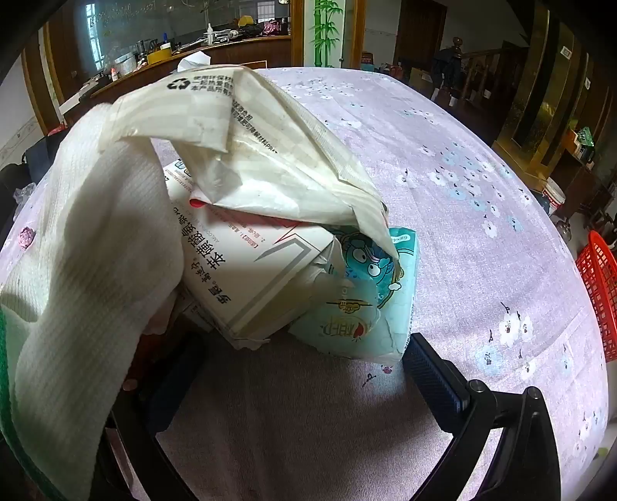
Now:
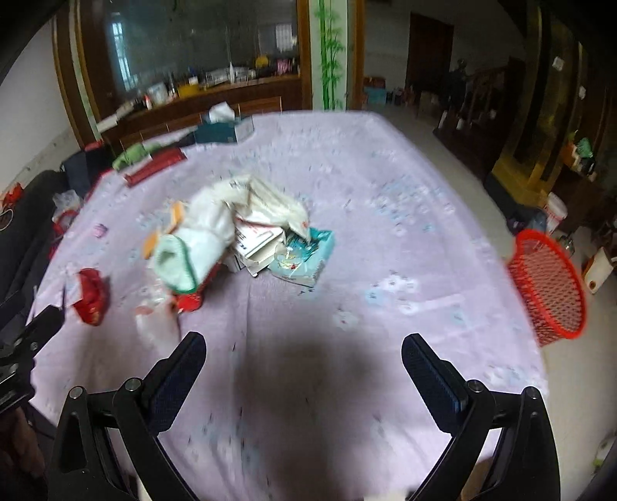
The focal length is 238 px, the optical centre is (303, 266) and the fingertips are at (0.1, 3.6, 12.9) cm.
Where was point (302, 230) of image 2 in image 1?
[386, 234]
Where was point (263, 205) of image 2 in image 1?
[277, 158]
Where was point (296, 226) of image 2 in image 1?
[372, 222]
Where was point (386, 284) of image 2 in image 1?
[502, 333]
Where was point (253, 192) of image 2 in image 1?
[242, 123]
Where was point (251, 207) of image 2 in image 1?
[237, 164]
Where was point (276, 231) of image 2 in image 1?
[315, 240]
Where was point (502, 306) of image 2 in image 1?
[593, 337]
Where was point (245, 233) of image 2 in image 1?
[221, 247]
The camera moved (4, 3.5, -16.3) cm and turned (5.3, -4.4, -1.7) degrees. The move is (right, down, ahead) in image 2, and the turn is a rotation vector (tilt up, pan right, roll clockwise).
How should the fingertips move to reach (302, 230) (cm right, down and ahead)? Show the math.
Same point in image 1: (386, 234)
Lens distortion: small
Without the rotation = (386, 234) rotated by (-5.3, 4.4, 1.7) degrees = (407, 258)
Shift in x = 407 - 302 = 105 px
Pixels from centre = 407 - 303 = 104 px
Depth = (focal length * move right - pixels from centre * move ahead) / shift = (238 * 4 - 104 * (-16.3)) / 105 = (952 - (-1695.2)) / 105 = 2647.2 / 105 = 25.2 cm
Right of the camera = (x - centre x) * depth / focal length = (302 - 303) * 25.2 / 238 = -0.1 cm
Down from the camera = (y - centre y) * depth / focal length = (230 - 266) * 25.2 / 238 = -3.8 cm
Offset = (right, down, depth) - fingertips = (-0.1, -3.8, 25.2) - (0.1, 3.6, 12.9) = (-0.2, -7.4, 12.3) cm
Between the fingers? no
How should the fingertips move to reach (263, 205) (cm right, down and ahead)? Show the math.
Same point in image 1: (277, 158)
Lens distortion: small
Without the rotation = (277, 158) rotated by (-5.3, 4.4, 1.7) degrees = (299, 184)
Shift in x = 299 - 263 = 36 px
Pixels from centre = 299 - 303 = -4 px
Depth = (focal length * move right - pixels from centre * move ahead) / shift = (238 * 4 - (-4) * (-16.3)) / 36 = (952 - 65.2) / 36 = 886.8 / 36 = 24.6 cm
Right of the camera ~ -4.3 cm
Down from the camera ~ -6.5 cm
Offset = (right, down, depth) - fingertips = (-4.3, -6.5, 24.6) - (0.1, 3.6, 12.9) = (-4.4, -10.1, 11.7) cm
Between the fingers? no
